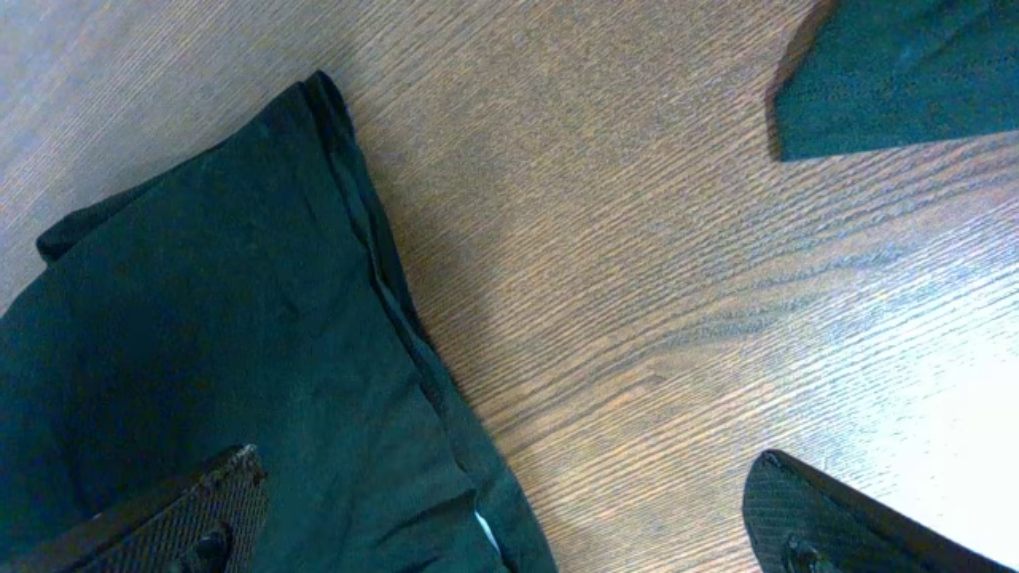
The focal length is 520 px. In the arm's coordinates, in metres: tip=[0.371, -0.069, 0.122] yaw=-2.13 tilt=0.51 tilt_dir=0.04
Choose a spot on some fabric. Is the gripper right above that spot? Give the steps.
Fabric: at (210, 331)
Going straight down, the gripper lands at: (599, 360)
Offset right in the image ≈ -0.211 m
Offset up in the image ≈ 0.005 m
Image right, in the arm's axes = (cos(yaw), sin(yaw)) = (cos(-2.13), sin(-2.13)) = (-0.531, -0.848)
Image up, in the arm's axes = (-sin(yaw), cos(yaw)) = (0.848, -0.531)
Move = offset right × image right + offset up × image up = -0.211 × (-0.531, -0.848) + 0.005 × (0.848, -0.531) = (0.116, 0.176) m
Goal = tip + move = (0.371, -0.069) + (0.116, 0.176) = (0.487, 0.107) m
Distance to move = √(0.116² + 0.176²) = 0.211 m
Lined up (within 0.02 m)? 0.211 ≥ 0.02, so no
